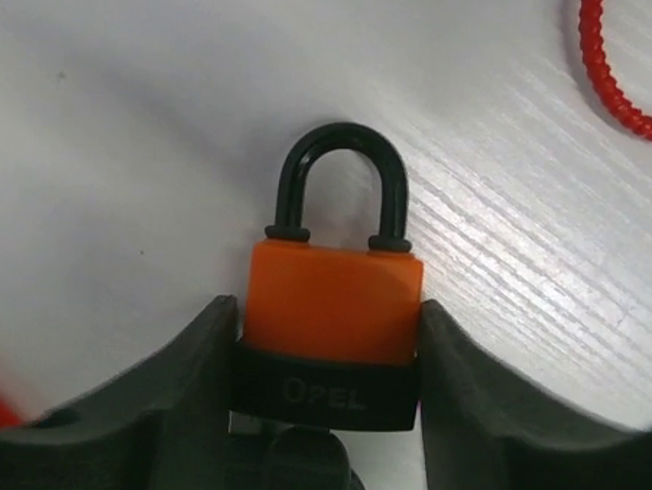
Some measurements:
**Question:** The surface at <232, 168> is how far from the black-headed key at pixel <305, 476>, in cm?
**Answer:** around 7.8 centimetres

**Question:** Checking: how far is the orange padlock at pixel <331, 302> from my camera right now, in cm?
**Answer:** around 12.9 centimetres

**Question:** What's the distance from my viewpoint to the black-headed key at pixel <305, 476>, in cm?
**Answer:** around 13.6 centimetres

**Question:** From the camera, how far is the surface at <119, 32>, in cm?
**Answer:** around 14.0 centimetres

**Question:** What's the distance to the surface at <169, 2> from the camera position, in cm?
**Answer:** around 13.9 centimetres

